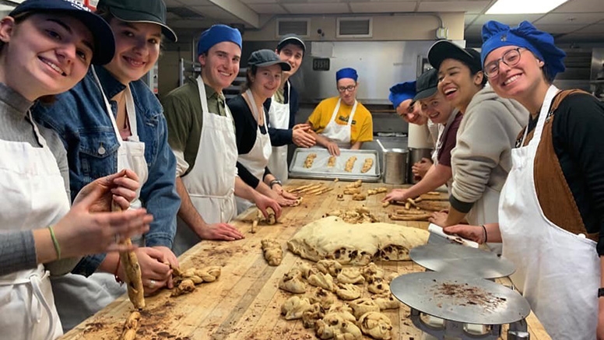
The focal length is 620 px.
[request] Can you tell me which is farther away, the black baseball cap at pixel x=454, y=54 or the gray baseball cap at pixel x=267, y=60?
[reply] The gray baseball cap
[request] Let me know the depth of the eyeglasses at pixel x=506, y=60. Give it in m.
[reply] 2.14 m
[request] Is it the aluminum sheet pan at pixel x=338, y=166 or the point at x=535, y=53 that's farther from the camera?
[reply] The aluminum sheet pan at pixel x=338, y=166
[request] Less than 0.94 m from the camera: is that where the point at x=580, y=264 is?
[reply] No
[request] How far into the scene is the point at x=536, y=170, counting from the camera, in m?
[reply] 2.06 m
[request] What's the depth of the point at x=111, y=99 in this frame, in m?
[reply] 2.03 m
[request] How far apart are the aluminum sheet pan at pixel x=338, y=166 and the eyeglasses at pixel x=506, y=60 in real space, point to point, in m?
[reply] 1.97 m
